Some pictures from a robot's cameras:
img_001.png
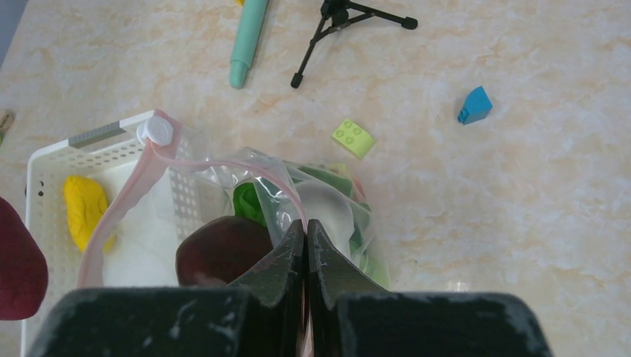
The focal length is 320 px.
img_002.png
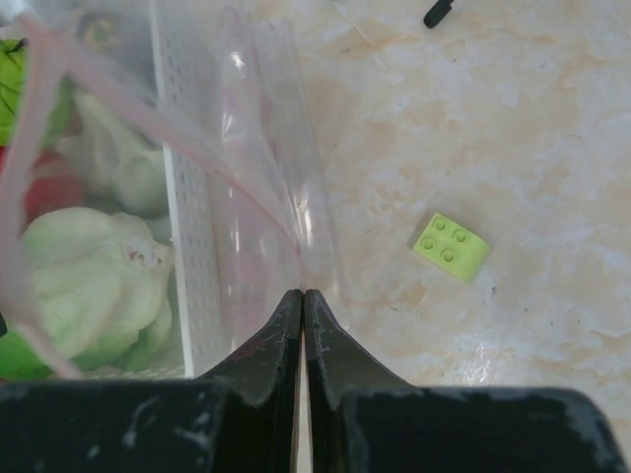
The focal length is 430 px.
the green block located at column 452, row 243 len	2 in
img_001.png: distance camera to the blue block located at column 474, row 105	15 in
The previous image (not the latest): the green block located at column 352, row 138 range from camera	17 in
